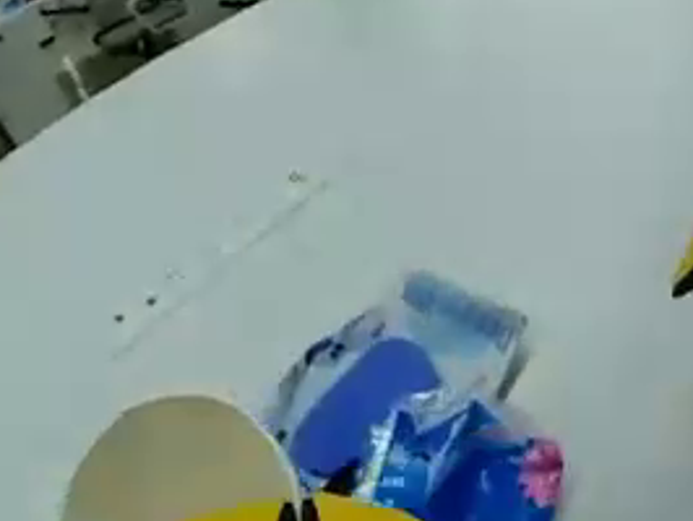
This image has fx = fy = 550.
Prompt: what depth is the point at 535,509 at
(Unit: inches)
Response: Roughly 10.3 inches.

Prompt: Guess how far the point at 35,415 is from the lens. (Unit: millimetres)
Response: 403 millimetres, roughly.

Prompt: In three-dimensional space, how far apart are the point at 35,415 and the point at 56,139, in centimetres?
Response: Around 57.8 centimetres, point to point.

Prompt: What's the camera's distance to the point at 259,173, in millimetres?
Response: 596 millimetres.

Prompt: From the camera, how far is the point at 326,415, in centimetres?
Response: Roughly 34.8 centimetres from the viewpoint.

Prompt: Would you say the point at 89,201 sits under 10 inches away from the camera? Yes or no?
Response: No

